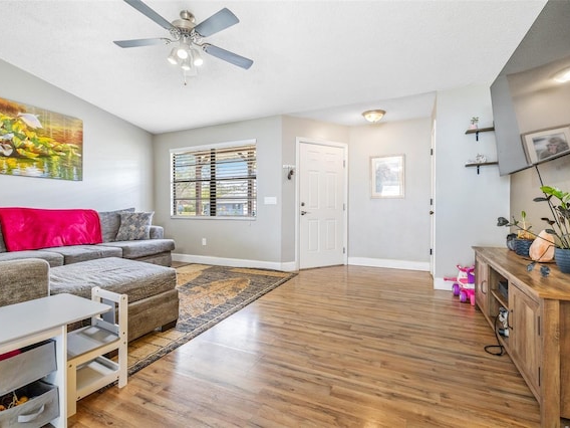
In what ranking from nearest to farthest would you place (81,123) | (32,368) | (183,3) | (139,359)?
(32,368) → (139,359) → (183,3) → (81,123)

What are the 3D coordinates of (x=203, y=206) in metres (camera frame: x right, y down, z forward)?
(-1.48, -0.13, 5.03)

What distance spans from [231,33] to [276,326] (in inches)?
103

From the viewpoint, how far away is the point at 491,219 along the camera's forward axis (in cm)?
325

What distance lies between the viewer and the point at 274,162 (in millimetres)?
4376

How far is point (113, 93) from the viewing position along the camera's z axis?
3862mm

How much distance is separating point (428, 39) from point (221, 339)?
10.1 ft

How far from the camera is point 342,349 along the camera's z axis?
6.51ft

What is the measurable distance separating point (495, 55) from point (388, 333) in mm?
2740

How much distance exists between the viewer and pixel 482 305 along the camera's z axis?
8.49 ft

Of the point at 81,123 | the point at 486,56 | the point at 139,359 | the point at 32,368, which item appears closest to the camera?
the point at 32,368

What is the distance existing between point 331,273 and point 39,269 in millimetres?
3480

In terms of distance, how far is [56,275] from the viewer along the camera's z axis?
1936mm

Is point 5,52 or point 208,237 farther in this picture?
point 208,237

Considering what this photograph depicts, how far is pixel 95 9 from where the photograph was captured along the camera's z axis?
93.5 inches

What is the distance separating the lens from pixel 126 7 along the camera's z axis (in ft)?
7.64

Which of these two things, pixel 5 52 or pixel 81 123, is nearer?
pixel 5 52

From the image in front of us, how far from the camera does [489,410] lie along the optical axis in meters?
1.42

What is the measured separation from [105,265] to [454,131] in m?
3.89

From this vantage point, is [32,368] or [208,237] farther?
[208,237]

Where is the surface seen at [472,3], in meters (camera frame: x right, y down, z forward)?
(1.40, -1.57, 2.17)

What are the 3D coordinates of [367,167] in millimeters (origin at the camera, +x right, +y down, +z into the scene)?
(1383, -782, 4801)

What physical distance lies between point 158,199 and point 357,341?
181 inches
